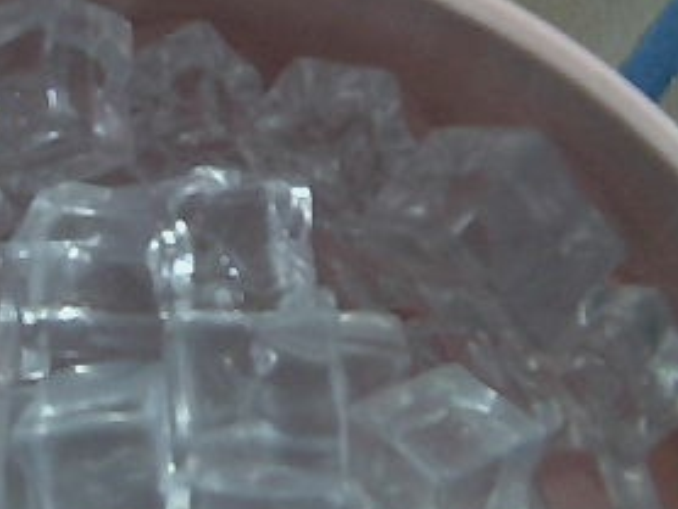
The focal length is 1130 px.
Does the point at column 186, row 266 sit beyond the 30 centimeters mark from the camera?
no
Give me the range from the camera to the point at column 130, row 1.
That's 15.9 centimeters.
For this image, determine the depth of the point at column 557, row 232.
Estimated at 15.7 centimeters.
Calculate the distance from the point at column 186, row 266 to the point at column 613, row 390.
Straight line: 6.0 centimeters.
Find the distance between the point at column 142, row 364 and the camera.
Maybe 16.1 centimeters.
